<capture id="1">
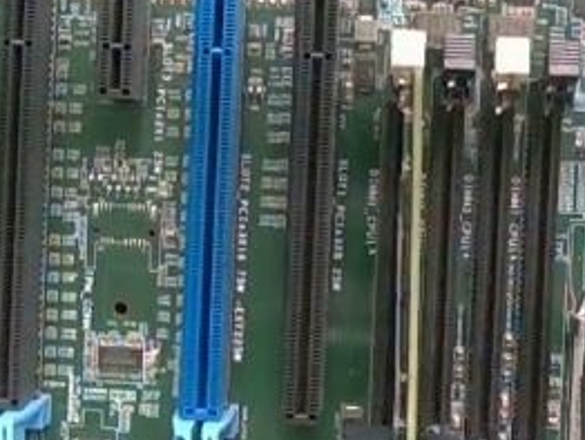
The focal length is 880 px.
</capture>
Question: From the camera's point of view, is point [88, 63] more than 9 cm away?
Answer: yes

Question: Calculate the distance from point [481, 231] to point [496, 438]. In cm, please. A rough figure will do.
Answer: about 4 cm

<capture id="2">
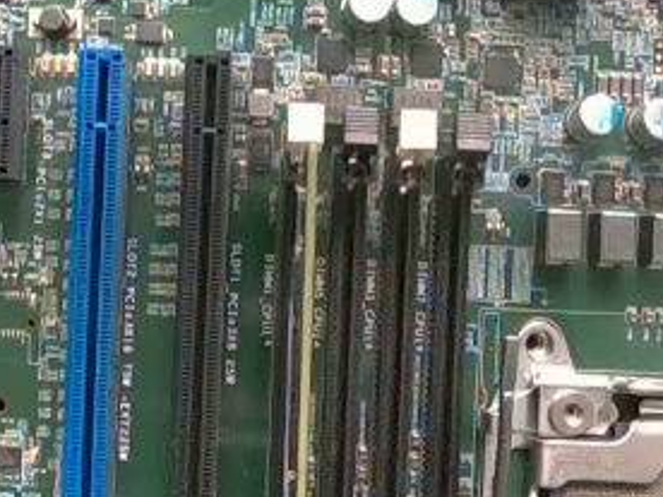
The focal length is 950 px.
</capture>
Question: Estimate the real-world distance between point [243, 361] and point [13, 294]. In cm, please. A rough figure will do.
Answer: about 5 cm

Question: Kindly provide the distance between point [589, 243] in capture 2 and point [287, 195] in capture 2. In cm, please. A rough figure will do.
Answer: about 6 cm

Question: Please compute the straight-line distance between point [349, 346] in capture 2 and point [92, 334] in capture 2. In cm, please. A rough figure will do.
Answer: about 5 cm

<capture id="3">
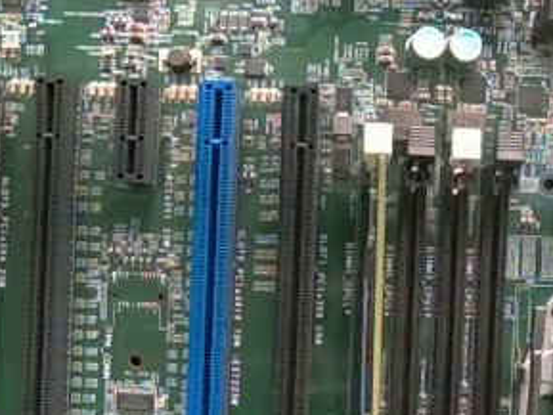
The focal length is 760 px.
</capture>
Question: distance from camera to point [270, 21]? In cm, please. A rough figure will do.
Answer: about 19 cm

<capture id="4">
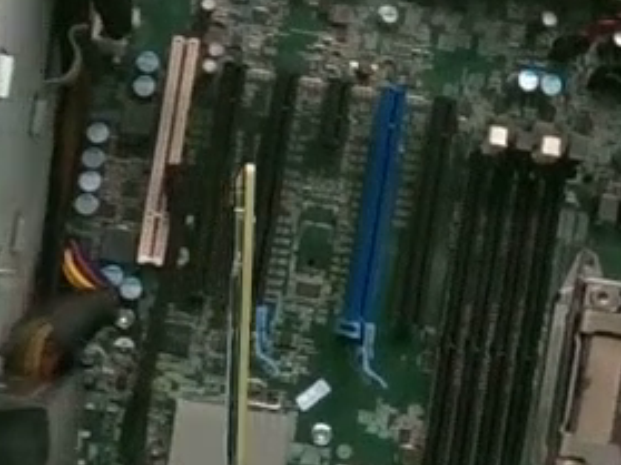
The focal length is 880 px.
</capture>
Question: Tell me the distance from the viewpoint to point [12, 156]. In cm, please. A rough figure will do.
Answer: about 24 cm

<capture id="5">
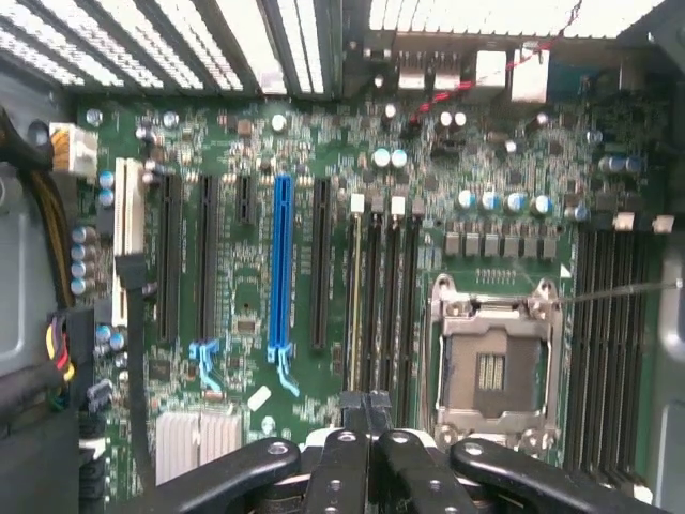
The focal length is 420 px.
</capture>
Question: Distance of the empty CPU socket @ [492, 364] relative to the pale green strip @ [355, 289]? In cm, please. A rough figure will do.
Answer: about 9 cm

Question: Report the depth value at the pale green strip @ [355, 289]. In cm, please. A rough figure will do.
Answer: about 23 cm

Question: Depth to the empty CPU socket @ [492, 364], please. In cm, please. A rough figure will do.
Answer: about 23 cm

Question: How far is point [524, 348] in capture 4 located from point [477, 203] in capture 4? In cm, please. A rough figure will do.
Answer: about 6 cm

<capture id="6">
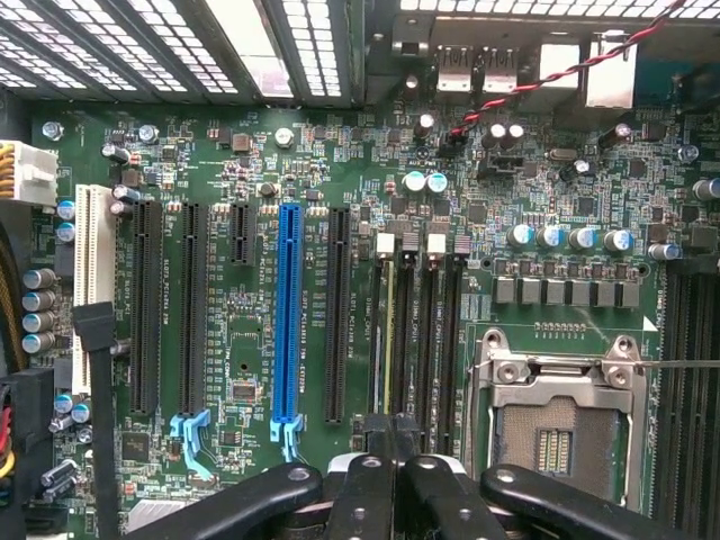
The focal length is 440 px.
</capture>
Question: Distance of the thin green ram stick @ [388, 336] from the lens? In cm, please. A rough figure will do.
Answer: about 19 cm

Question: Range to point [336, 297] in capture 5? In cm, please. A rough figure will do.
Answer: about 23 cm

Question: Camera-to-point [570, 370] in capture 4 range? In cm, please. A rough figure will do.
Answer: about 36 cm

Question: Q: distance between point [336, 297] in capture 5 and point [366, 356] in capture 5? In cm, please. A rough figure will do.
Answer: about 4 cm

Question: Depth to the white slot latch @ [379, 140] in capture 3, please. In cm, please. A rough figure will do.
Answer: about 17 cm

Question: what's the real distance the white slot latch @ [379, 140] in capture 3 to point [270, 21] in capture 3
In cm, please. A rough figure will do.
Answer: about 5 cm

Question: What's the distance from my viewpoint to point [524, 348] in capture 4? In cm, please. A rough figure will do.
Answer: about 36 cm

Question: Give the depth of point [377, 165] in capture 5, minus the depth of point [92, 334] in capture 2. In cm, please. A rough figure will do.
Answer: 5 cm

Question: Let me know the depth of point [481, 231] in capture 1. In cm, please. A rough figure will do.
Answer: about 19 cm

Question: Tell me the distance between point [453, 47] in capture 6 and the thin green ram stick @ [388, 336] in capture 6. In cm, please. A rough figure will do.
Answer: about 12 cm

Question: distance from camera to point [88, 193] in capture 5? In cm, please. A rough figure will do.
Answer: about 23 cm

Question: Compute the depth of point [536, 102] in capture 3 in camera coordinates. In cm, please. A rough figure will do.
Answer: about 19 cm

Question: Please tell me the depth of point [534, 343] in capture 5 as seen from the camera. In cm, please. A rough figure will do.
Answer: about 23 cm

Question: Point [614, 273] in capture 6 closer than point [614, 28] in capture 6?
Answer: no

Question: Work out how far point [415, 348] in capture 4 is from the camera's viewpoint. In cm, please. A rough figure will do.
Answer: about 35 cm

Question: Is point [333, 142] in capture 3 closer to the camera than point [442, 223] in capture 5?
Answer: yes

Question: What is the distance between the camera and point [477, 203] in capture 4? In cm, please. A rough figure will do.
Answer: about 36 cm

